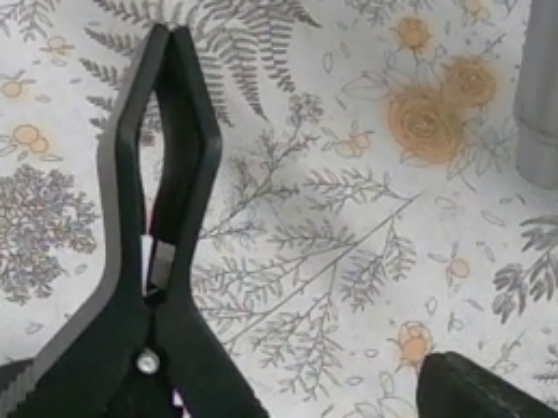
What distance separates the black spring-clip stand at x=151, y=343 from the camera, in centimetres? Roughly 14.0 cm.
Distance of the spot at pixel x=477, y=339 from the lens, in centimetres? Roughly 42.2 cm.
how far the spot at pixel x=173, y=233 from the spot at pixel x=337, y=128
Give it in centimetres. Roughly 31.8 cm.
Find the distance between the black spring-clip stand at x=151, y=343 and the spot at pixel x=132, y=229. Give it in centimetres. Roughly 1.8 cm.
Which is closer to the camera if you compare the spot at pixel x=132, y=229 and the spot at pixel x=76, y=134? The spot at pixel x=132, y=229.
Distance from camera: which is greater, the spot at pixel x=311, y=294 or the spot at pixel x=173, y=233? The spot at pixel x=311, y=294.
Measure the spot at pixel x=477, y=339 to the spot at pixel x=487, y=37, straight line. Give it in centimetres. Roughly 17.4 cm.
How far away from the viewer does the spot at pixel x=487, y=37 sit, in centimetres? Roughly 50.9 cm.
